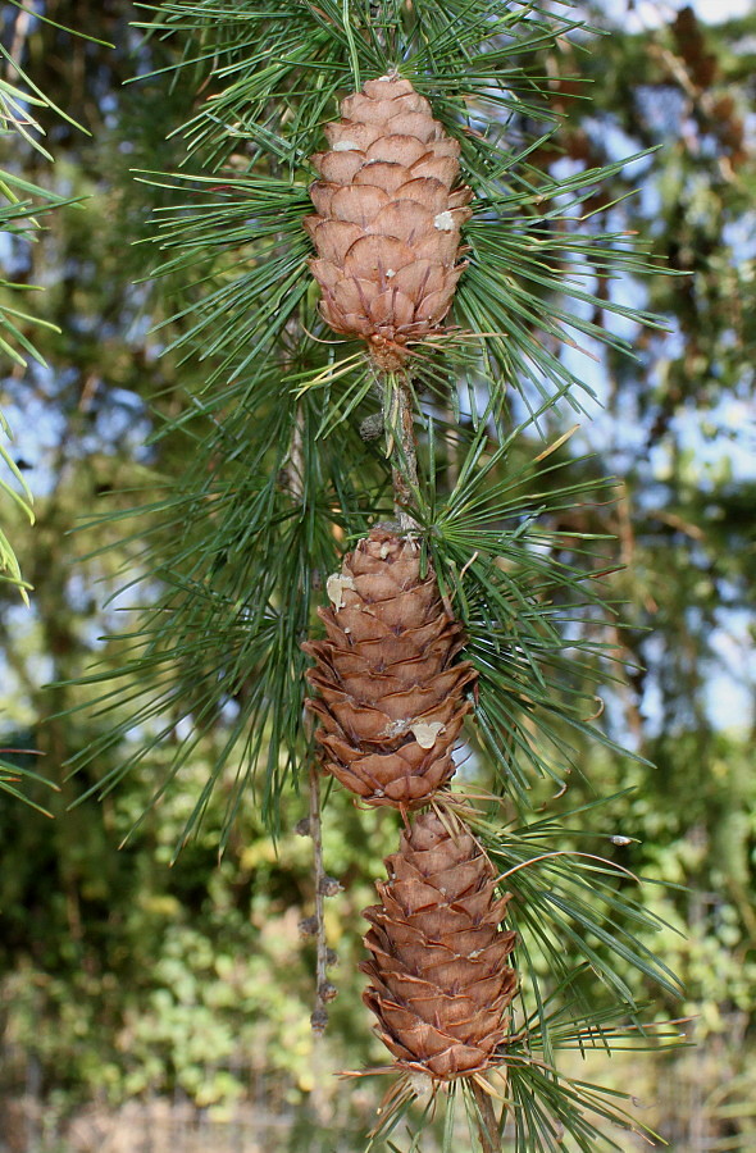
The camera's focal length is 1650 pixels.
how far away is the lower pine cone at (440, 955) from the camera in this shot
0.225 metres
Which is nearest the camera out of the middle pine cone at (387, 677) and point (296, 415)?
The middle pine cone at (387, 677)
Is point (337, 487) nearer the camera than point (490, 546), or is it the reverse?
Point (490, 546)
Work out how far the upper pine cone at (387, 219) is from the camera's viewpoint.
0.231 metres
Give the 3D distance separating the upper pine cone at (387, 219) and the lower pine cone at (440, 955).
0.102 metres
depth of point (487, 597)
0.247 metres
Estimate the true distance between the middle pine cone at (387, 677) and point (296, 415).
0.075 metres
